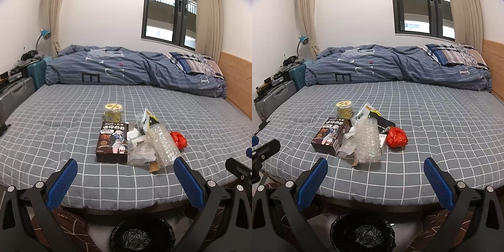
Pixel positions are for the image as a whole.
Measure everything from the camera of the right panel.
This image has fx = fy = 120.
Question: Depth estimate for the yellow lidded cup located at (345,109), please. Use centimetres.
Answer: It's about 50 centimeters away.

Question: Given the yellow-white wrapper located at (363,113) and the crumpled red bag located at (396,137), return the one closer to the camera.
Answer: The crumpled red bag is closer.

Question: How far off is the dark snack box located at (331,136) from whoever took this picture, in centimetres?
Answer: Roughly 37 centimeters.

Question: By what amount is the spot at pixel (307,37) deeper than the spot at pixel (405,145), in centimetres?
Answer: My estimate is 55 centimeters.

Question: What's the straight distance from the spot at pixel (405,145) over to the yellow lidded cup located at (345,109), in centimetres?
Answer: Close to 30 centimeters.

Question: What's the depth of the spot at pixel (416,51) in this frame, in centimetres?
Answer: 95 centimeters.

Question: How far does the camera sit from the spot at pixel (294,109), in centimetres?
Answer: It's 66 centimeters away.

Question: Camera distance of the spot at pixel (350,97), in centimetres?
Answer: I'd estimate 73 centimeters.

